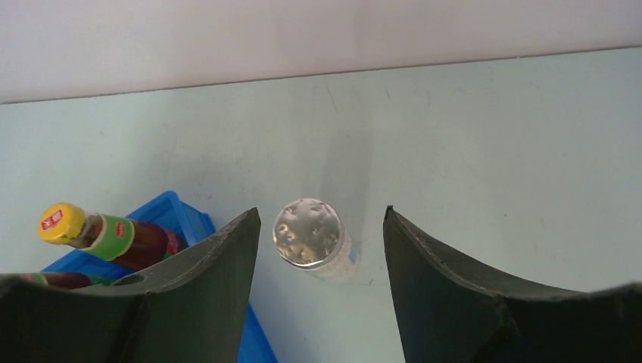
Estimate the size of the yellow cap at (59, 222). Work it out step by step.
Actual size ≈ 3.3 cm
Edges: (40, 218), (82, 228)
Apparent size = √((82 − 40)² + (228 − 218)²) = 43 px
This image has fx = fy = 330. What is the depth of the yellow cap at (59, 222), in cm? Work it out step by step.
Distance = focal length × actual size / apparent size = 330 × 3.3 / 43 = 25.3 cm
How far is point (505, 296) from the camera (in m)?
0.055
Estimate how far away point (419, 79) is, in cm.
47.2
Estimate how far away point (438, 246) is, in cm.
10.0
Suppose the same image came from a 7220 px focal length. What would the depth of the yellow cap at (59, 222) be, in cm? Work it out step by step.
Distance = focal length × actual size / apparent size = 7220 × 3.3 / 43 = 554.1 cm
